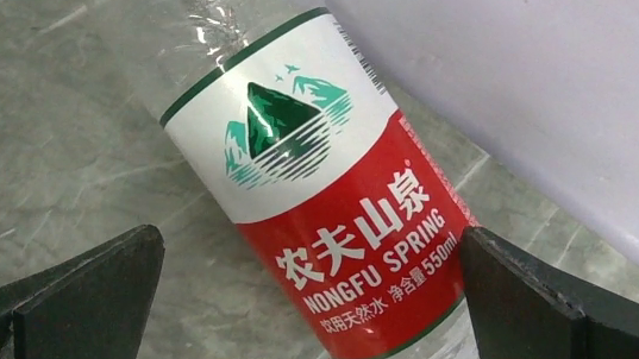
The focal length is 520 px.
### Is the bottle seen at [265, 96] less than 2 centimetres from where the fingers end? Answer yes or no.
No.

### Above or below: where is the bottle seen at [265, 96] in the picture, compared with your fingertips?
Above.

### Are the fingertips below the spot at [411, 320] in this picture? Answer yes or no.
No.

